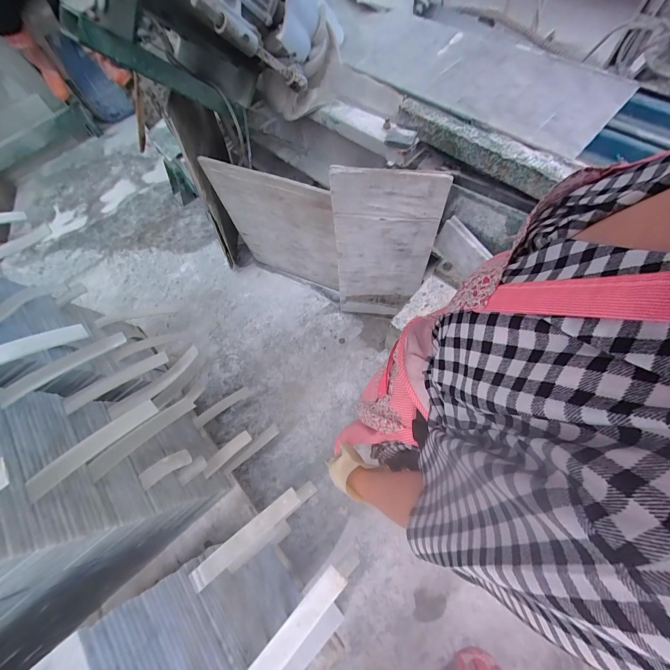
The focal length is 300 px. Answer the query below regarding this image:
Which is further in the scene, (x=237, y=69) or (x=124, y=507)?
(x=237, y=69)

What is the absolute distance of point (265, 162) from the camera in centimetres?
131.3

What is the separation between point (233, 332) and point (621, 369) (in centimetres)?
140.1

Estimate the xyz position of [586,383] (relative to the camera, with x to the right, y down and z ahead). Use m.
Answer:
(0.114, 0.022, 0.136)

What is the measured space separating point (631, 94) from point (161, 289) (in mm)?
1793

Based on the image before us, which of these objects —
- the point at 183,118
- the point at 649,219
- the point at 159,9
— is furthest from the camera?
the point at 183,118

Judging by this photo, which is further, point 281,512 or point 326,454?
point 326,454

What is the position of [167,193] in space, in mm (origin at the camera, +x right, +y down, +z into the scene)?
(-962, -808, 1719)

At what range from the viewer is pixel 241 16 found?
64.1cm

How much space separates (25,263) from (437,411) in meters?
2.215

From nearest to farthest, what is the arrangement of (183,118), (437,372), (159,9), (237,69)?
1. (437,372)
2. (159,9)
3. (237,69)
4. (183,118)

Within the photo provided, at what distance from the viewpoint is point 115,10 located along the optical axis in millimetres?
610

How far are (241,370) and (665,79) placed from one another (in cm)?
226.0

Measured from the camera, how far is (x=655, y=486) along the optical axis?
10.0 centimetres

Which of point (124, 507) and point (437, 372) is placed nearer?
point (437, 372)

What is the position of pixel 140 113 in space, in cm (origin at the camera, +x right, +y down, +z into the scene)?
(-89.3, -101.8, 137.8)

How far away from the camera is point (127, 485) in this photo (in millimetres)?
613

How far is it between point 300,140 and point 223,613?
1400mm

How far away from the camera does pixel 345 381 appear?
4.094 feet

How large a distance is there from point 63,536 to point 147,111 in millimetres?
1709

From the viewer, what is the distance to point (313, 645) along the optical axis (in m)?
0.526

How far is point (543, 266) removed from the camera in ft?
0.628

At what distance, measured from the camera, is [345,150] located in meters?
1.198
